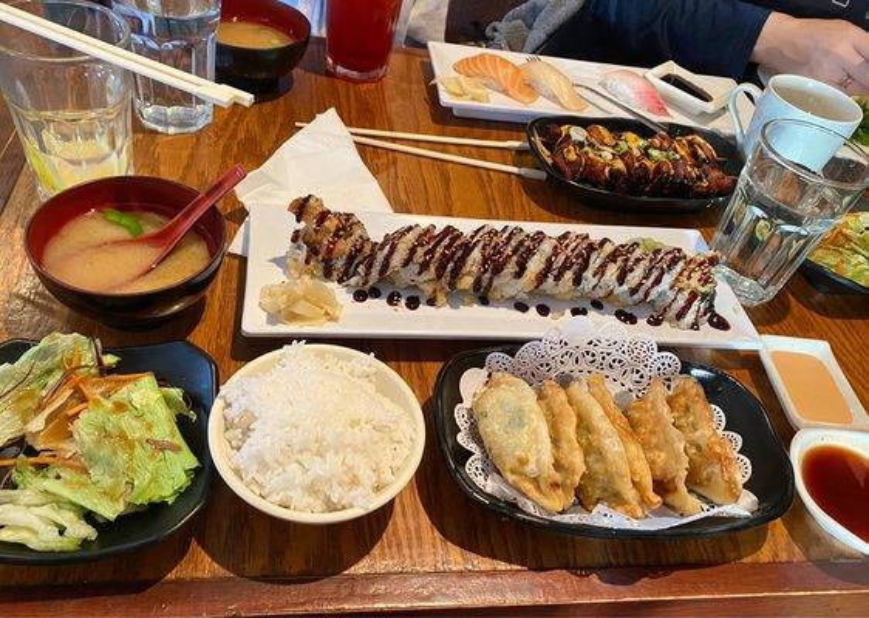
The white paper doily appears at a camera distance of 66.4 centimetres.
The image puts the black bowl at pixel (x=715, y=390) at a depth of 66.8 centimetres.
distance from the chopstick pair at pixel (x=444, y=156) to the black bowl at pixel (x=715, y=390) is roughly 30.1 centimetres
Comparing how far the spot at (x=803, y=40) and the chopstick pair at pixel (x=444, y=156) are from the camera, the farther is the spot at (x=803, y=40).
